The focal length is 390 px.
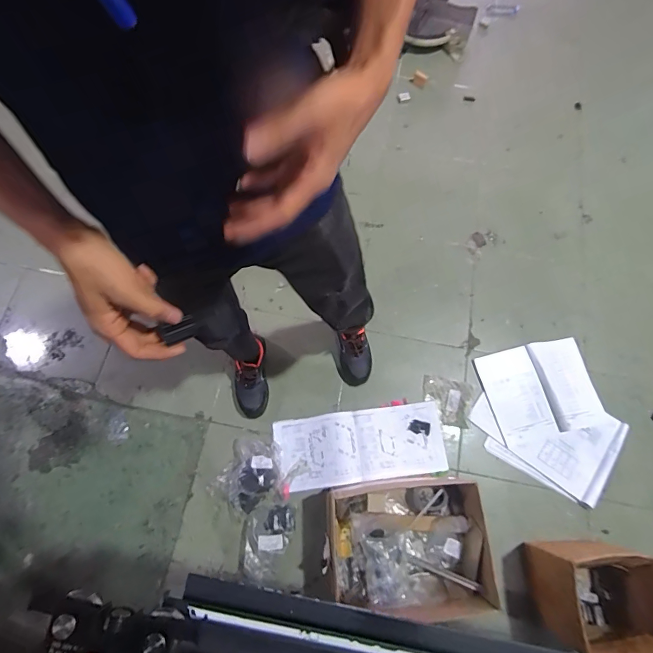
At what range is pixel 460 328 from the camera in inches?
50.55

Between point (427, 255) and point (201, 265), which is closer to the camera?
point (201, 265)

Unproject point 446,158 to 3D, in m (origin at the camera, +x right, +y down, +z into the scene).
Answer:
(0.472, -0.662, 1.530)

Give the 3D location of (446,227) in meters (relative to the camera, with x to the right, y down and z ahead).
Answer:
(0.446, -0.366, 1.442)

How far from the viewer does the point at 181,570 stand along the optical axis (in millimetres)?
1022

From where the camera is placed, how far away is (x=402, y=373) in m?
1.24

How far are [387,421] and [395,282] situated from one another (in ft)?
1.56

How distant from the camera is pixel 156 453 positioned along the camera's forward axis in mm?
1158

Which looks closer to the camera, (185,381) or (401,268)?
(185,381)

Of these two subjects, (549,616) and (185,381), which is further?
(185,381)

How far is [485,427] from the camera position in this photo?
1.16 m

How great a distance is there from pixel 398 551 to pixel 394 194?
3.895 ft

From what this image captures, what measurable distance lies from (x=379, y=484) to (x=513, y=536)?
371 millimetres

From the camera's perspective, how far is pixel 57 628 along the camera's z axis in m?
0.23

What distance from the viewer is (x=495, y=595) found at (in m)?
0.87

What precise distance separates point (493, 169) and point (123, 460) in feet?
5.35

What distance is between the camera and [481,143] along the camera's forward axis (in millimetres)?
1531

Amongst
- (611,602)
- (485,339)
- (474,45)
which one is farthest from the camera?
(474,45)

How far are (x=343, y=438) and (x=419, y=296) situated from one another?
0.55 m

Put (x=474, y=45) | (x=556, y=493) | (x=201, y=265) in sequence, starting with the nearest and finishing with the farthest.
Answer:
(x=201, y=265) < (x=556, y=493) < (x=474, y=45)

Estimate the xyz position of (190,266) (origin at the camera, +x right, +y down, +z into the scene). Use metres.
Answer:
(-0.207, -0.092, 0.593)

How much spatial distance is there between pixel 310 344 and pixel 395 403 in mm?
336

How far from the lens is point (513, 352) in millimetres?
1238
